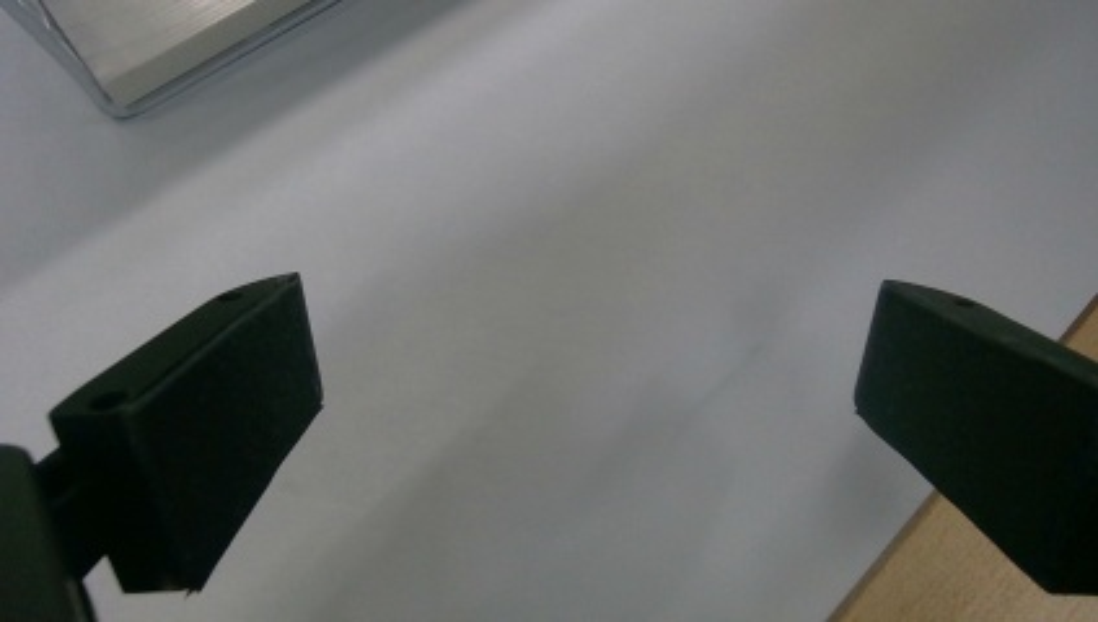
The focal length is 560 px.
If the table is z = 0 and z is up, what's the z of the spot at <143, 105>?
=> approximately 0.0 cm
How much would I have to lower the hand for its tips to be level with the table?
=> approximately 2.7 cm
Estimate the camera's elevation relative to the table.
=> approximately 12.6 cm
